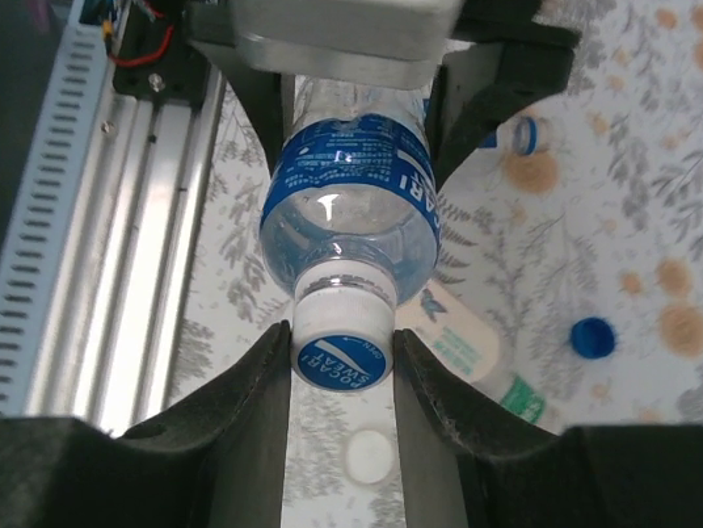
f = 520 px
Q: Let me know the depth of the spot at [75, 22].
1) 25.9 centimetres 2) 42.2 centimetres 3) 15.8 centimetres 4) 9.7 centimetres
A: 2)
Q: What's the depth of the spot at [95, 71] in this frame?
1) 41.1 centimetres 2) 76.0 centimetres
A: 1)
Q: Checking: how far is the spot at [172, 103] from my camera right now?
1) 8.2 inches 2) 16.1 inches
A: 2)
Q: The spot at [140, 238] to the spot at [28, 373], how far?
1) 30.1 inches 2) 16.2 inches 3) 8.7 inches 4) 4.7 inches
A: 4)
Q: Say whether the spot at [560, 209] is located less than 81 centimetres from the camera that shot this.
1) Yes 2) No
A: 1)
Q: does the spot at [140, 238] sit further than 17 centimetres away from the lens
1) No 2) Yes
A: 2)
